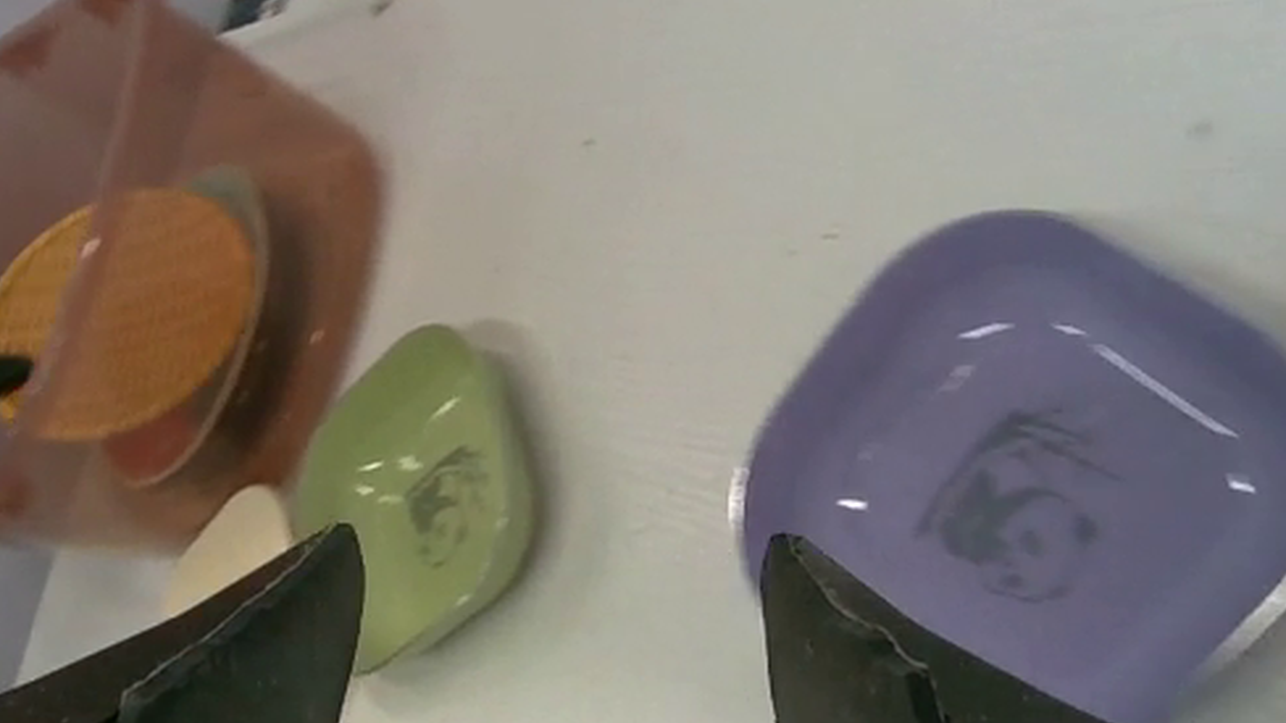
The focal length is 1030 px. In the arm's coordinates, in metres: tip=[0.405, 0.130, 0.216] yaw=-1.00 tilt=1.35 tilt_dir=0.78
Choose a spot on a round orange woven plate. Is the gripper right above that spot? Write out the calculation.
Round orange woven plate: at (172, 295)
Going straight down, the gripper lands at: (1053, 701)
Offset right in the image ≈ -0.365 m
Offset up in the image ≈ 0.218 m
Image right, in the arm's axes = (cos(yaw), sin(yaw)) = (cos(-1.00), sin(-1.00)) = (0.540, -0.841)
Image up, in the arm's axes = (-sin(yaw), cos(yaw)) = (0.841, 0.540)
Move = offset right × image right + offset up × image up = -0.365 × (0.540, -0.841) + 0.218 × (0.841, 0.540) = (-0.014, 0.425) m
New position = tip + move = (0.405, 0.130) + (-0.014, 0.425) = (0.391, 0.555) m
Distance to move = √((-0.014)² + 0.425²) = 0.425 m
Lined up (within 0.02 m)? 0.425 ≥ 0.02, so no
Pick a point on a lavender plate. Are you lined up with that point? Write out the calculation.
Lavender plate: at (1066, 461)
Going straight down, the gripper lands at: (1053, 701)
Offset right in the image ≈ 0.015 m
Offset up in the image ≈ 0.066 m
Image right, in the arm's axes = (cos(yaw), sin(yaw)) = (cos(-1.00), sin(-1.00)) = (0.540, -0.841)
Image up, in the arm's axes = (-sin(yaw), cos(yaw)) = (0.841, 0.540)
Move = offset right × image right + offset up × image up = 0.015 × (0.540, -0.841) + 0.066 × (0.841, 0.540) = (0.064, 0.023) m
New position = tip + move = (0.405, 0.130) + (0.064, 0.023) = (0.469, 0.153) m
Distance to move = √(0.064² + 0.023²) = 0.068 m
Lined up (within 0.02 m)? 0.068 ≥ 0.02, so no
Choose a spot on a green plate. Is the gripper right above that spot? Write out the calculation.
Green plate: at (419, 461)
Going straight down, the gripper lands at: (1053, 701)
Offset right in the image ≈ -0.286 m
Offset up in the image ≈ 0.138 m
Image right, in the arm's axes = (cos(yaw), sin(yaw)) = (cos(-1.00), sin(-1.00)) = (0.540, -0.841)
Image up, in the arm's axes = (-sin(yaw), cos(yaw)) = (0.841, 0.540)
Move = offset right × image right + offset up × image up = -0.286 × (0.540, -0.841) + 0.138 × (0.841, 0.540) = (-0.038, 0.315) m
New position = tip + move = (0.405, 0.130) + (-0.038, 0.315) = (0.367, 0.445) m
Distance to move = √((-0.038)² + 0.315²) = 0.317 m
Lined up (within 0.02 m)? 0.317 ≥ 0.02, so no
